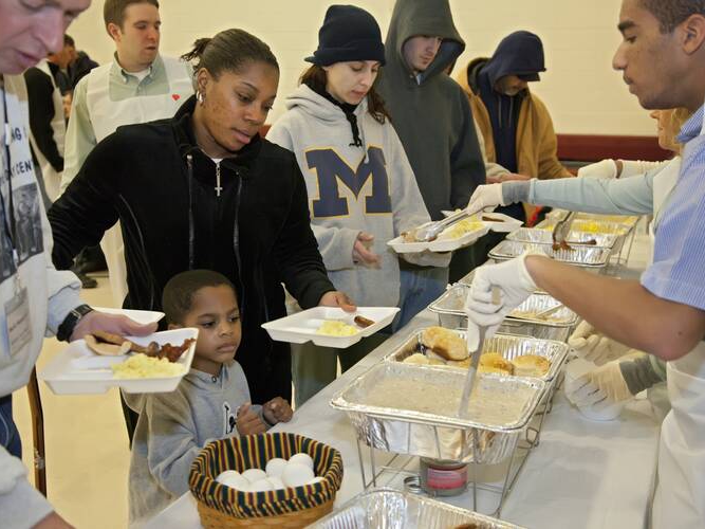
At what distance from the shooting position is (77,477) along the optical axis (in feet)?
8.64

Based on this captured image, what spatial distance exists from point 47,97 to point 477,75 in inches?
99.0

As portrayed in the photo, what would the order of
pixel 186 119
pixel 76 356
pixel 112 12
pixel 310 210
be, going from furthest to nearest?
pixel 112 12 > pixel 310 210 > pixel 186 119 > pixel 76 356

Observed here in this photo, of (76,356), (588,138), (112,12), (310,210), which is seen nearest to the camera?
(76,356)

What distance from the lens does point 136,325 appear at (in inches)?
50.3

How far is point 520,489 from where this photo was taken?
48.1 inches

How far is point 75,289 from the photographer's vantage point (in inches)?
50.4

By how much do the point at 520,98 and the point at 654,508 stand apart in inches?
103

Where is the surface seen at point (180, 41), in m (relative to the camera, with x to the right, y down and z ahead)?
(-1.33, -1.72, 5.99)

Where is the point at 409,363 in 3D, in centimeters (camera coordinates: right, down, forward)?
(10, 17, 135)

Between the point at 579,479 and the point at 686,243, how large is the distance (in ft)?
1.65

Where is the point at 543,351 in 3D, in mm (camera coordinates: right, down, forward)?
(377, 172, 1520)

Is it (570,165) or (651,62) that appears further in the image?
(570,165)

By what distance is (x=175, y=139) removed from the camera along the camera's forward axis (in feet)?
5.45

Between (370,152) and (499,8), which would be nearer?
(370,152)

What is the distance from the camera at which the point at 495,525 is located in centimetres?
97

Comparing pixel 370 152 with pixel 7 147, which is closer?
pixel 7 147

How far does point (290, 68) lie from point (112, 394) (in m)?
3.18

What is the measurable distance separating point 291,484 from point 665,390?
0.80 meters

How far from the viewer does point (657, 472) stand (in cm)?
132

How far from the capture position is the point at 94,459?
9.10ft

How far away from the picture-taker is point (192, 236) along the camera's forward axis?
5.45 ft

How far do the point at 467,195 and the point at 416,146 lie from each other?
33cm
